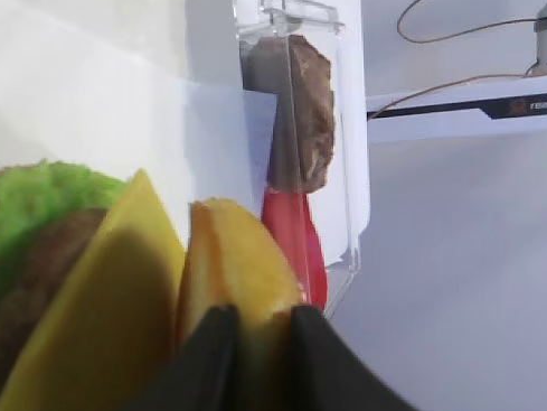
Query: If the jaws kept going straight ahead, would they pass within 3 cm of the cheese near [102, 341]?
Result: No
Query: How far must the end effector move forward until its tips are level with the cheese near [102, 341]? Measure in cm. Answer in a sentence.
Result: In the pointing direction, the distance still to close between the jaws and the cheese near [102, 341] is 1.8 cm.
